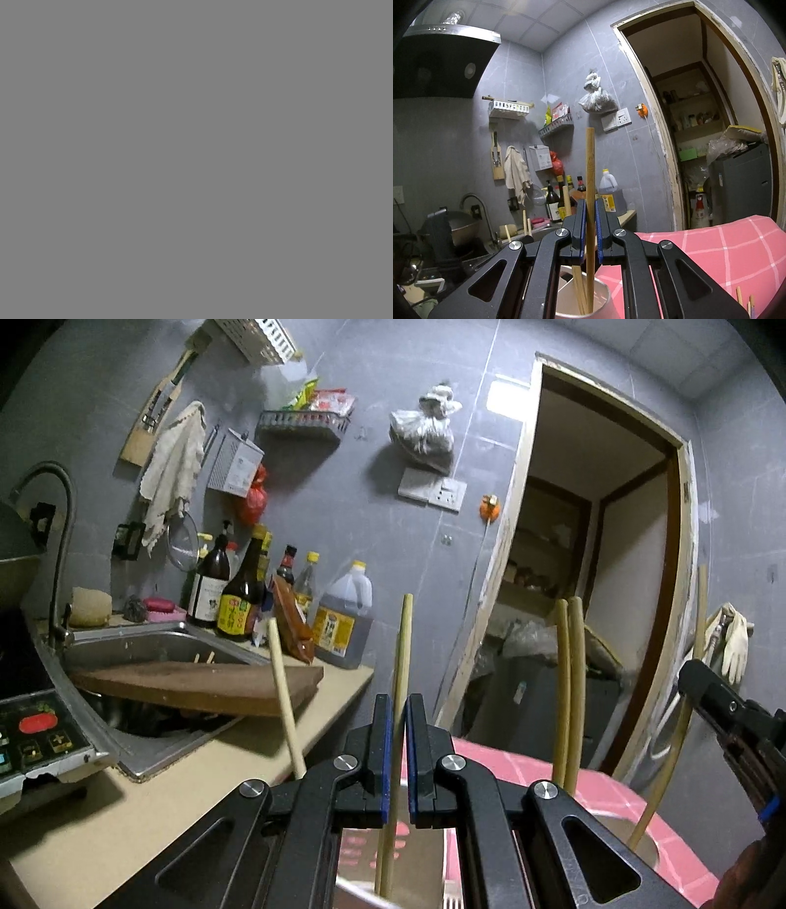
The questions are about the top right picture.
Query: At what distance from the camera does the point at (578,242) appear (centimetres)? Tell me briefly.
Result: Roughly 7.4 cm.
Query: what depth is the point at (600,209) at
Answer in centimetres. Answer in a sentence.
Result: It's roughly 10.6 cm from the lens.
Query: Identify whichever of the point at (657,258) and the point at (658,74) lies farther from the camera. Tell me briefly.
Result: The point at (658,74), I'd say.
Query: Can you estimate how far the point at (658,74) is from the point at (554,80) (centimetres)? Tell me briefly.
Result: roughly 150.2 cm
Query: The point at (519,209) is less than 30 cm from camera, true? True or false?
Result: false
Query: which is nearer, the point at (554,80) or the point at (493,226)
Tell me briefly.
Result: The point at (493,226).
